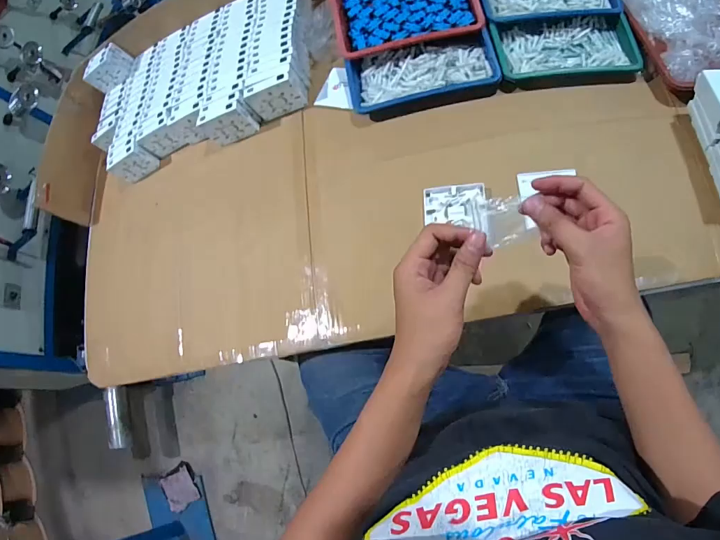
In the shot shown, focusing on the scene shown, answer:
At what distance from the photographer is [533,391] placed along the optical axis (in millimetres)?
434

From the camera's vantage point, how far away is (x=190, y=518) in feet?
4.645

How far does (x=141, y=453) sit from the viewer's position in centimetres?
155.6

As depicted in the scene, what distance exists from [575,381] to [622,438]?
0.095 meters

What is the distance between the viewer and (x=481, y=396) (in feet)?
1.500

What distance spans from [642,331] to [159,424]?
1.753m

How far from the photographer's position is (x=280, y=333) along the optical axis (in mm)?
637

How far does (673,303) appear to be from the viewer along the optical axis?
3.275ft

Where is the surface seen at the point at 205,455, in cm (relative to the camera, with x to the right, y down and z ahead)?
(-61.0, 67.6, 145.4)

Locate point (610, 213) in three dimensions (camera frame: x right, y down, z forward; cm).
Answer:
(21.2, -5.6, 32.3)

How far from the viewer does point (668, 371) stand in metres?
0.291

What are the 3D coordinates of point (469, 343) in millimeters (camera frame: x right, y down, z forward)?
(327, 220, 1246)

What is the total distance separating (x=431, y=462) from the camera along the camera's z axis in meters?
0.366

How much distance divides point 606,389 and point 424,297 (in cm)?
23.4

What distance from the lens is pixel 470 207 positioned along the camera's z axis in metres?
0.571
